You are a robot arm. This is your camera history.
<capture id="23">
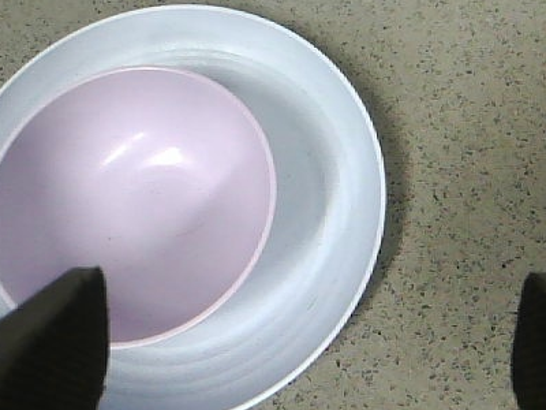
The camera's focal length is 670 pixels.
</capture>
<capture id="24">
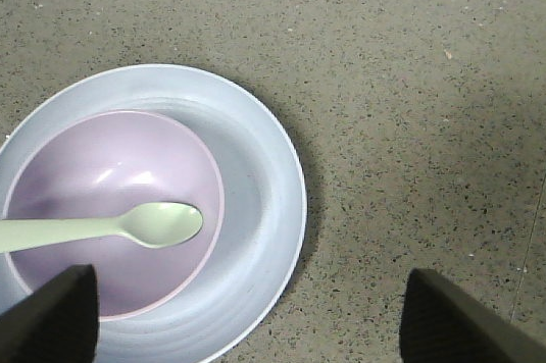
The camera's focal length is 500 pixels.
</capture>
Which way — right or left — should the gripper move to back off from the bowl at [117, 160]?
right
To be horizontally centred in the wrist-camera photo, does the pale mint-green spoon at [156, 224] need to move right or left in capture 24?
right
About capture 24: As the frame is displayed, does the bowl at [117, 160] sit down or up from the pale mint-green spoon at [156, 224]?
up
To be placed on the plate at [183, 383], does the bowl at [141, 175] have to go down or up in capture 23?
down
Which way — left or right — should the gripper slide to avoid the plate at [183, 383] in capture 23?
right
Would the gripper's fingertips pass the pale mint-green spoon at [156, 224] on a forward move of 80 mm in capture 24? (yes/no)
no
